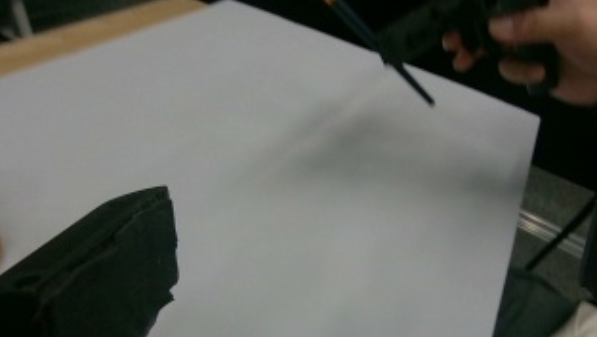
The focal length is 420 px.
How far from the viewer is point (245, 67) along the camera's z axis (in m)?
0.516

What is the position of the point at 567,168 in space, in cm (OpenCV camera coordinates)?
(78.9, -0.2, 114.1)

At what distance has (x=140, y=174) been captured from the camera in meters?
0.356

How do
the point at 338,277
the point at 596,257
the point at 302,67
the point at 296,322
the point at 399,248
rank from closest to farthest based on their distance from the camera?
the point at 596,257 → the point at 296,322 → the point at 338,277 → the point at 399,248 → the point at 302,67

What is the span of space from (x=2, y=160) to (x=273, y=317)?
0.254 metres

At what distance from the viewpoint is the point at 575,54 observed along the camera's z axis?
0.280m

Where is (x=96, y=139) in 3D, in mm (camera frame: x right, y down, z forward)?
(-177, -25, 384)

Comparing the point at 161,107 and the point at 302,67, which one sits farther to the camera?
the point at 302,67

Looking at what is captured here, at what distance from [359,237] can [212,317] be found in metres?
0.127

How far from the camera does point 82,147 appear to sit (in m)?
0.373

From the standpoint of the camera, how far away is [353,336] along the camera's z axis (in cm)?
26.1

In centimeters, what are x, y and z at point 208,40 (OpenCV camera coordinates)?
(-11.5, -16.6, 56.0)

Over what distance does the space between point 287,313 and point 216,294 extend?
0.158 feet

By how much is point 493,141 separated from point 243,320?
34.9 cm

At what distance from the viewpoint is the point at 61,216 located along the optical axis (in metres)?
0.314

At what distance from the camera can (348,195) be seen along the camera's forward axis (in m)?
0.363

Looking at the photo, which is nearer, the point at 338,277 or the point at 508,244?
the point at 338,277

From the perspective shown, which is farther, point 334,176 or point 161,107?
point 161,107

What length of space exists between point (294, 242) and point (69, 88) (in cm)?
29.0

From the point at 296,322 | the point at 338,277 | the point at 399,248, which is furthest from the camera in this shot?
the point at 399,248

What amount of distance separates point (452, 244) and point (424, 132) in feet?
0.539

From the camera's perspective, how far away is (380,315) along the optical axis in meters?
0.274

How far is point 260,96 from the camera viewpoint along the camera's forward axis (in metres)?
0.473
